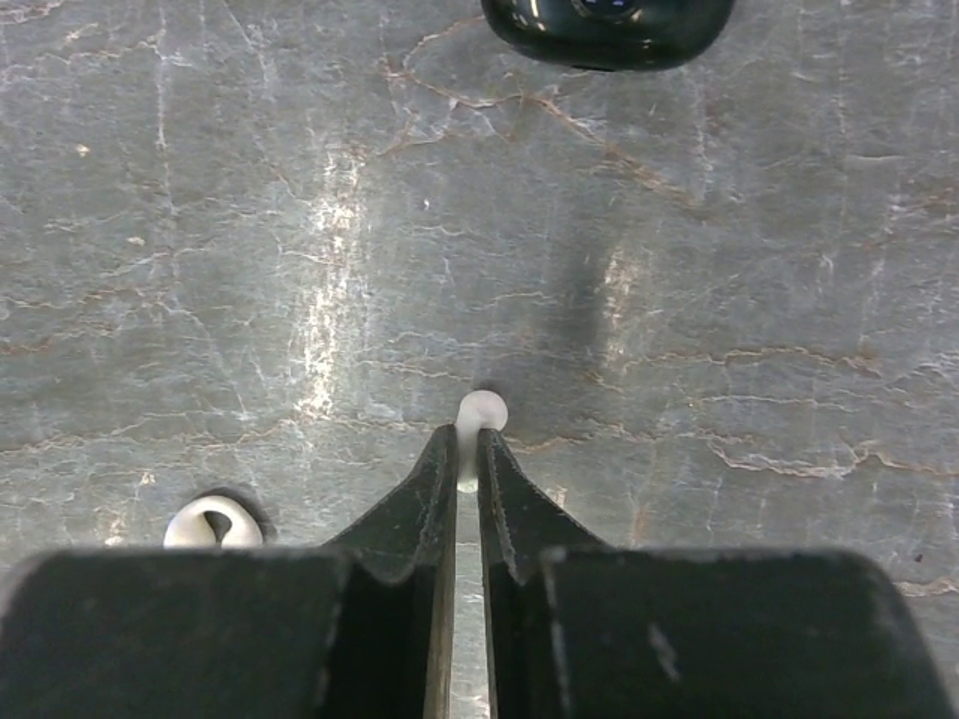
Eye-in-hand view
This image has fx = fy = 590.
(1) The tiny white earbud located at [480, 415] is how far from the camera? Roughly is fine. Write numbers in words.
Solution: Sixteen centimetres
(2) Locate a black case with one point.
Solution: [607, 23]
